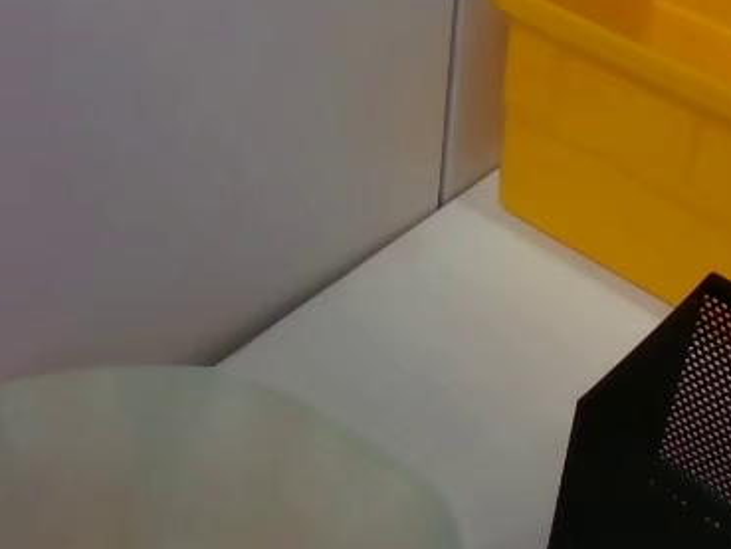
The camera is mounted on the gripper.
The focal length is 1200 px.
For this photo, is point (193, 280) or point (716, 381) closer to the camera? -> The closer one is point (716, 381).
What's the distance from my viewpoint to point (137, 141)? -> 39.0 cm or so.
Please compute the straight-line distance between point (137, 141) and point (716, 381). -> ~19.8 cm
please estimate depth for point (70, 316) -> The depth is 40.9 cm.
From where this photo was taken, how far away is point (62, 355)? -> I'd say 41.5 cm.
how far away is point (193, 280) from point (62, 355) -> Approximately 5.4 cm.
